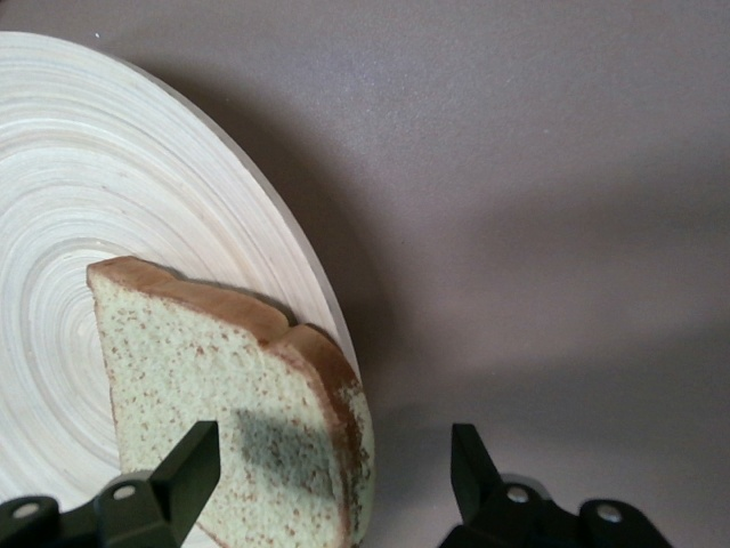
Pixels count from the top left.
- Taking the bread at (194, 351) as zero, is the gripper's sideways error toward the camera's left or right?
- right
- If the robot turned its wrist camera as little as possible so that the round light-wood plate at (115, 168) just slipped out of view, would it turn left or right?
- right
